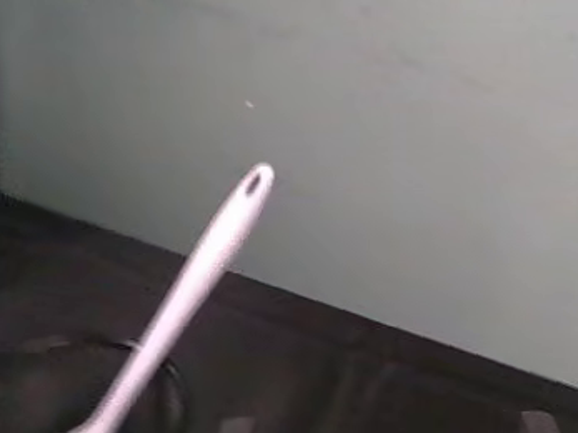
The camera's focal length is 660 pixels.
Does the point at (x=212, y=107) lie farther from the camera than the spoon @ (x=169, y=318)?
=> Yes
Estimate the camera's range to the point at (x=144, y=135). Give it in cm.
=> ~90.5cm
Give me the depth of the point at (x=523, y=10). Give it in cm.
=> ~65.4cm
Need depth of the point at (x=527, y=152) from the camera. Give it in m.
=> ~0.708m
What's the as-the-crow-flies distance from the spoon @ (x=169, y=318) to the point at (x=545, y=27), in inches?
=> ~21.4in
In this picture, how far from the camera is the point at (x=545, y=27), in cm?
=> ~65.2cm
